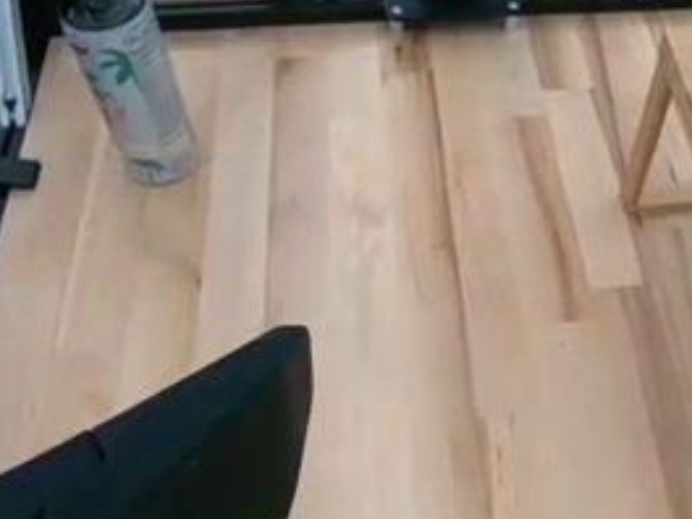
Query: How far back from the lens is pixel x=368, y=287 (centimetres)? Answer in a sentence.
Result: From the lens, pixel x=368, y=287 is about 61.9 centimetres away.
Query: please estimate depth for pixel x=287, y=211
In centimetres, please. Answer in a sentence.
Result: From the viewpoint of this photo, pixel x=287, y=211 is 66.4 centimetres away.
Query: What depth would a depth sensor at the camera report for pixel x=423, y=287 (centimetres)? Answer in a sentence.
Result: Looking through the camera, pixel x=423, y=287 is about 61.4 centimetres away.
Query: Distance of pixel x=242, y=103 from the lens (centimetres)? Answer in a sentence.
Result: The distance from the camera to pixel x=242, y=103 comes out to 73.4 centimetres.
